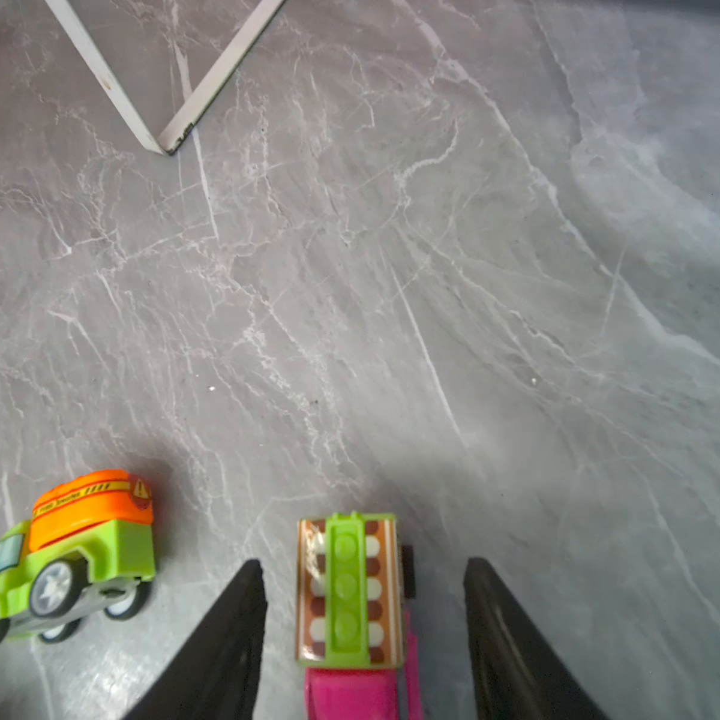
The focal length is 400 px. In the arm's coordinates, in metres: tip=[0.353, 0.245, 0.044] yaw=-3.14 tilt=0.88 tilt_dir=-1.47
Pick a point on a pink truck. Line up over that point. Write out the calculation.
Pink truck: pixel (351, 597)
Where the gripper would land: (367, 582)
Offset right in the picture: about -0.004 m
Offset up in the picture: about -0.003 m
Picture right, in the arm's axes = (cos(yaw), sin(yaw)) = (cos(-3.14), sin(-3.14)) = (-1.000, -0.002)
Picture up, in the arm's axes = (-sin(yaw), cos(yaw)) = (0.002, -1.000)
Move = offset right * picture right + offset up * picture up = -0.004 * (-1.000, -0.002) + (-0.003) * (0.002, -1.000) = (0.004, 0.003) m
New position = tip + move = (0.353, 0.245) + (0.004, 0.003) = (0.357, 0.248) m
Length of the move = sqrt(0.004^2 + 0.003^2) = 0.005 m
Already lined up (within 0.02 m)? 0.005 < 0.02, so yes
